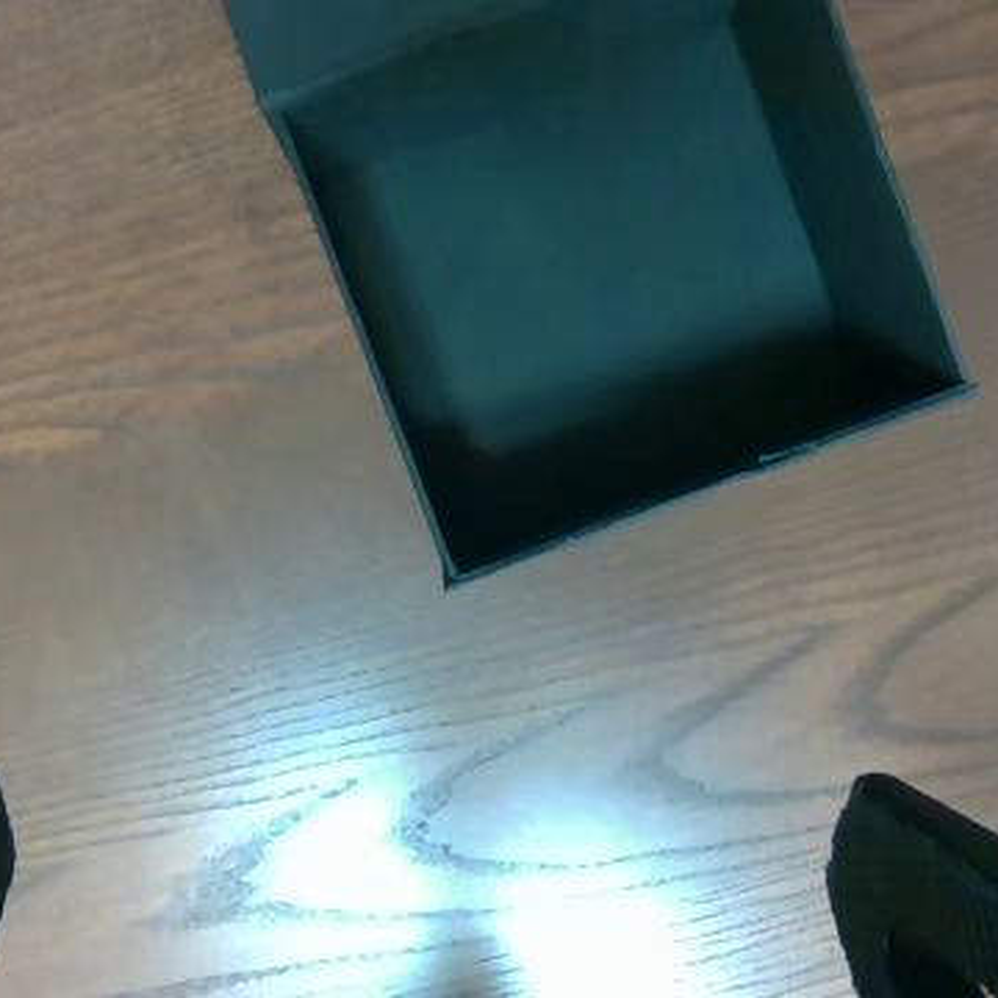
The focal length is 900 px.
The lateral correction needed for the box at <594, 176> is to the right.
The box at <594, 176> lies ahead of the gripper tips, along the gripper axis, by 13.4 in.
